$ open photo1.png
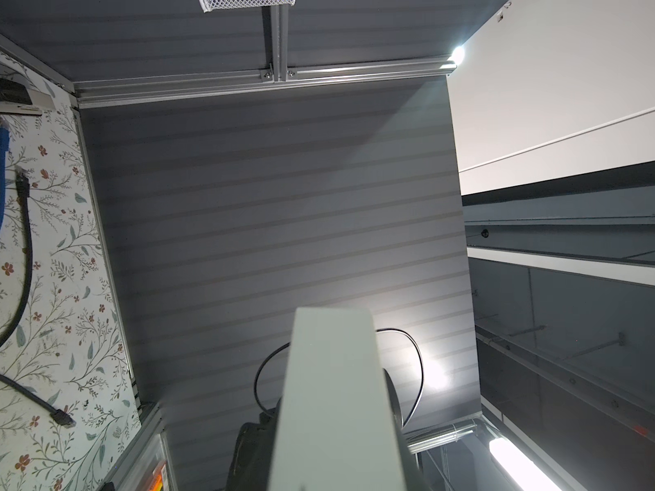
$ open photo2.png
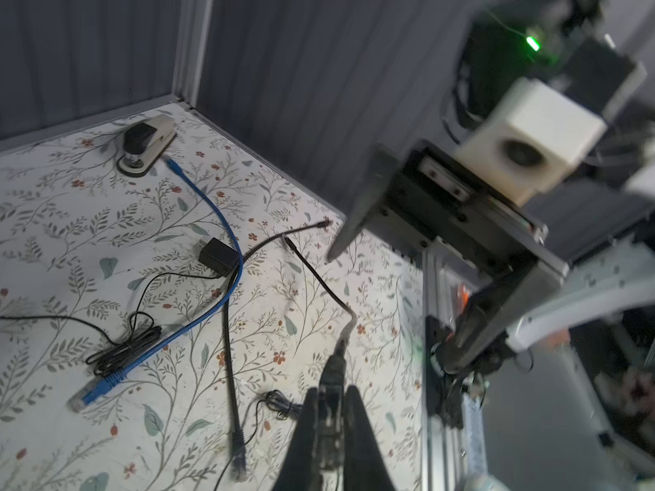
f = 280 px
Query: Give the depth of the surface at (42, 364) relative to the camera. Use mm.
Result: 273
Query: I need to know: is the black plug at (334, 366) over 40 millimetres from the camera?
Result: yes
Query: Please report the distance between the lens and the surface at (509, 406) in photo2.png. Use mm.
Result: 555
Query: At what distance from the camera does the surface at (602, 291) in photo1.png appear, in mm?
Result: 2282
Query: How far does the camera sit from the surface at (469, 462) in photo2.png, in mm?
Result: 432
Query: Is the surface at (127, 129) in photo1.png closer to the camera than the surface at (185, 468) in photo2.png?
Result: no
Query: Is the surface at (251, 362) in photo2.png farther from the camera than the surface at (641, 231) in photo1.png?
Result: no
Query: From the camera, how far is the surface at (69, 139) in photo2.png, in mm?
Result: 442
